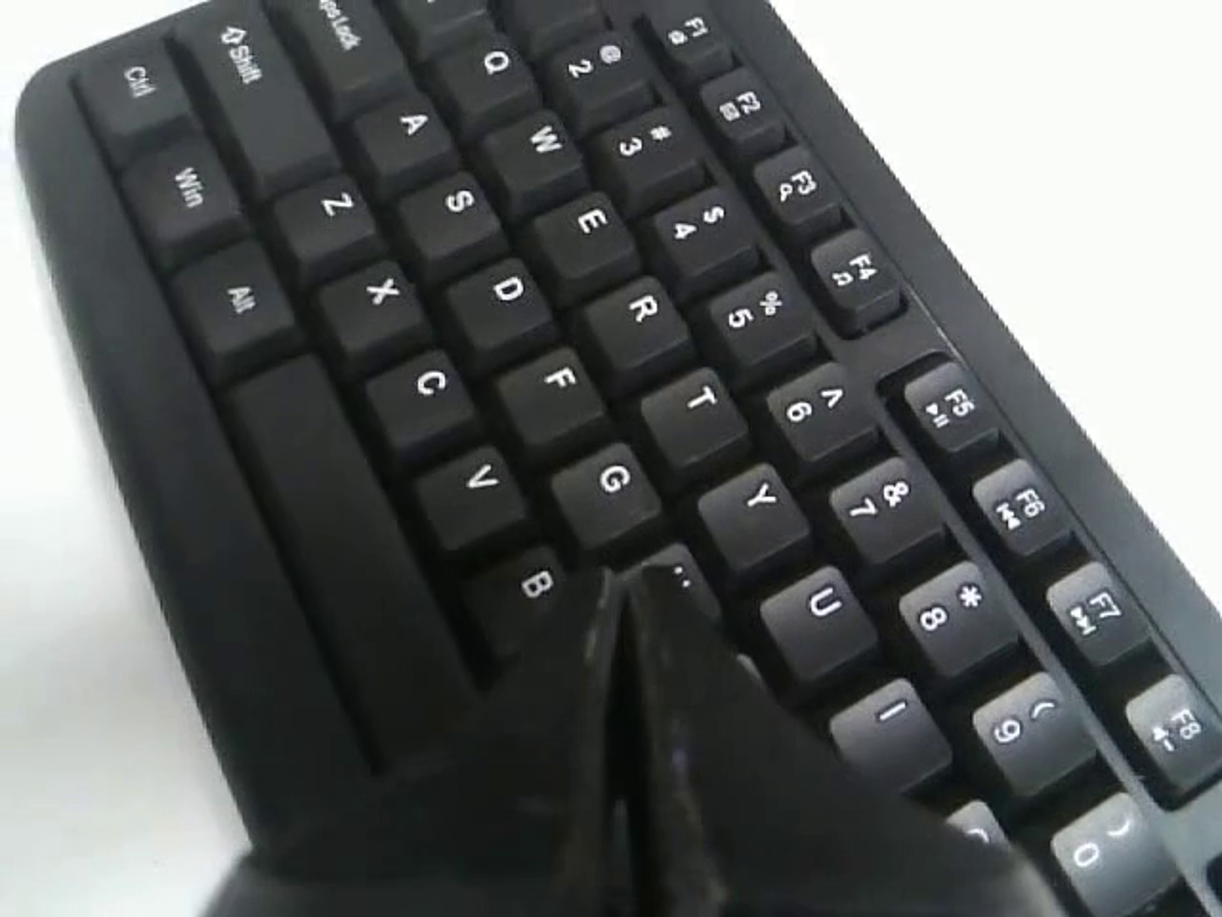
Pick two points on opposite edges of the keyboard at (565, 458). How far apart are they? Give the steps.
Real span ≈ 16.1 cm
Edge pixels: (113, 458), (1102, 458)
Span in pixels = 1102 − 113 = 989 px
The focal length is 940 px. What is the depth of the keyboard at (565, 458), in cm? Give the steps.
Distance from the camera = focal length × real span / span in pixels = 940 × 16.1 / 989 = 15.3 cm
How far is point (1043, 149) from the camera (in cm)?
18.9
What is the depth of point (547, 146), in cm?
16.8
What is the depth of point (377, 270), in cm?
16.0
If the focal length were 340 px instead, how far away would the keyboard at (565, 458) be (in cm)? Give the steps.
Distance from the camera = focal length × real span / span in pixels = 340 × 16.1 / 989 = 5.5 cm
